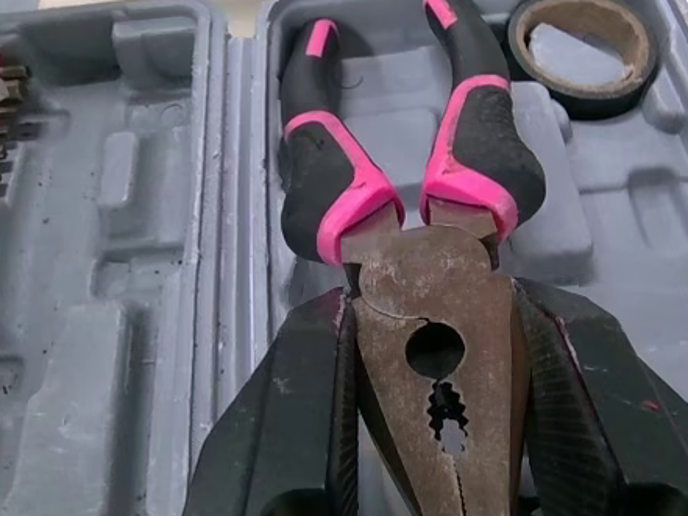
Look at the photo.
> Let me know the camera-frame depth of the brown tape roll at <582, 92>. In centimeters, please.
15.9 cm
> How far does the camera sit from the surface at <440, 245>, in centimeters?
9.8 cm
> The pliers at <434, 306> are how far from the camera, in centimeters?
8.8 cm
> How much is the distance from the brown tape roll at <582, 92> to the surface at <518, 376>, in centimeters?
10.7 cm
